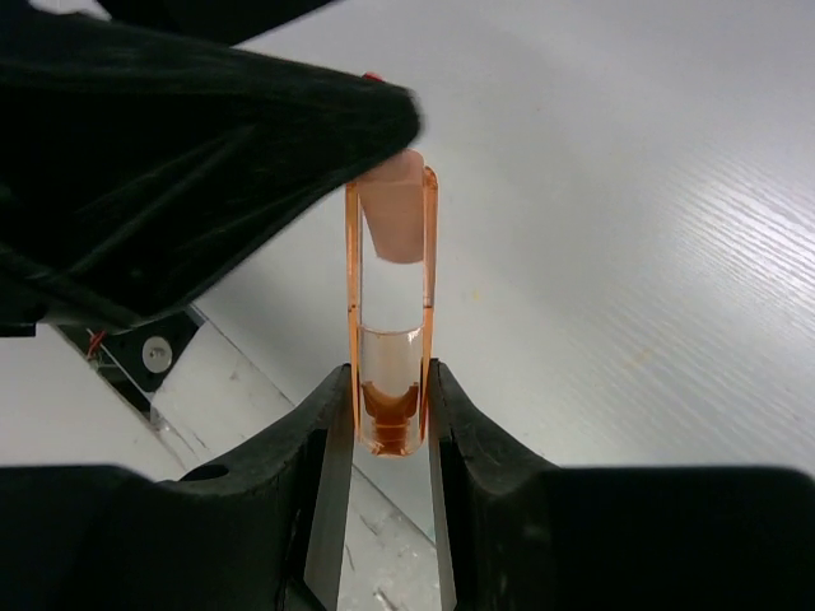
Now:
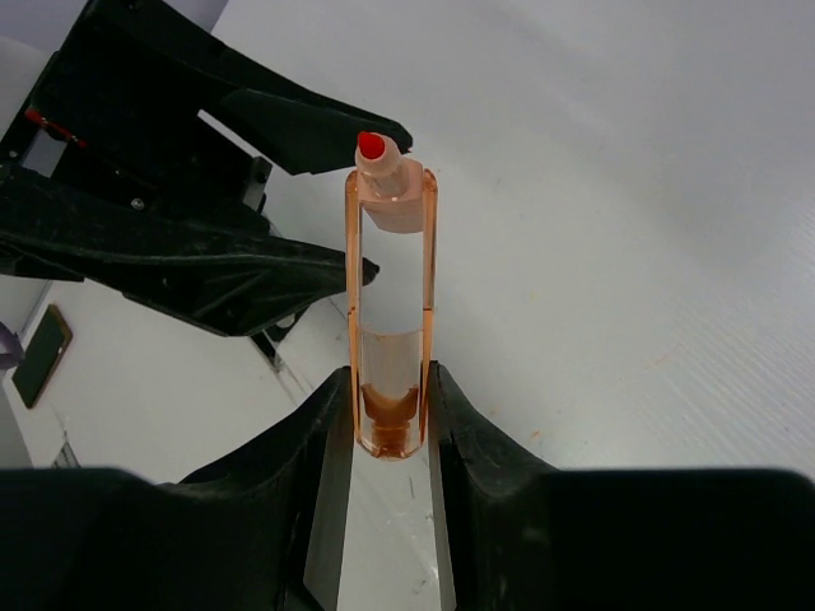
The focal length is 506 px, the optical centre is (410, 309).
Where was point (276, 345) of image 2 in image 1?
[151, 396]
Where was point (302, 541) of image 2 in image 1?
on the gripper
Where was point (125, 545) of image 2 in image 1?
on the gripper
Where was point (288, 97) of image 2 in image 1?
moved
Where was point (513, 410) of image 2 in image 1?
hidden
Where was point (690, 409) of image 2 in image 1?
[683, 409]
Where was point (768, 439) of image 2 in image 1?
[778, 433]
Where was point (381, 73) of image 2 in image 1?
hidden
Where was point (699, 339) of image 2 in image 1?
[683, 324]
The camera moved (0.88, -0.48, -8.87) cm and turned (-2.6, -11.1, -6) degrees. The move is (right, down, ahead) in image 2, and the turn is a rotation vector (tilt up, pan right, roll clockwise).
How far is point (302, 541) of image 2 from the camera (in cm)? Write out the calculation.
Same point in image 1: it moves with the camera, so can't triangulate
Depth ≈ 7.3 cm
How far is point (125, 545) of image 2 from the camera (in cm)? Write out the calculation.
Same point in image 1: it moves with the camera, so can't triangulate
Depth ≈ 3.5 cm
